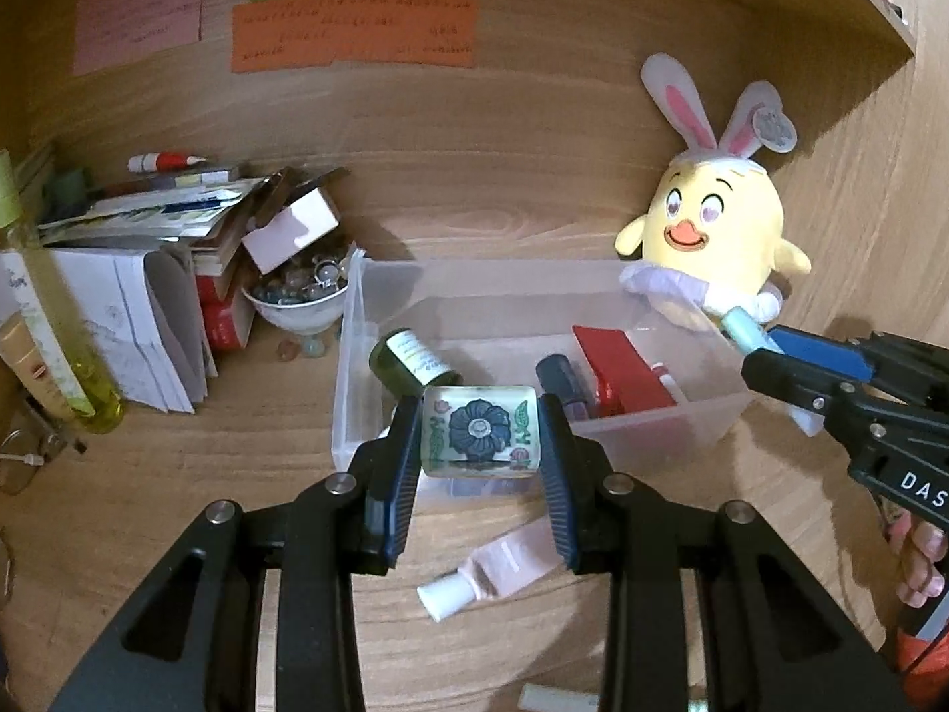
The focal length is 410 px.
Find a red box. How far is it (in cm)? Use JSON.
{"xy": [620, 376], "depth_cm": 29.8}
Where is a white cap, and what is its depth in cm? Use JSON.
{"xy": [447, 596], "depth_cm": 16.2}
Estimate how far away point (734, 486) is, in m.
0.24
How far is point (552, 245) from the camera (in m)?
0.44
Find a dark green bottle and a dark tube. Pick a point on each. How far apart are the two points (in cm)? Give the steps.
Dark green bottle: pixel (408, 362), depth: about 24.7 cm
Dark tube: pixel (565, 380), depth: about 27.8 cm
Difference in the image plane: about 10.5 cm
Depth difference = 27.8 - 24.7 = 3.1 cm
Total distance = sqrt(difference in the image plane^2 + depth difference^2) = sqrt(10.5^2 + 3.1^2) = 10.9 cm
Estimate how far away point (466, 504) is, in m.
0.22
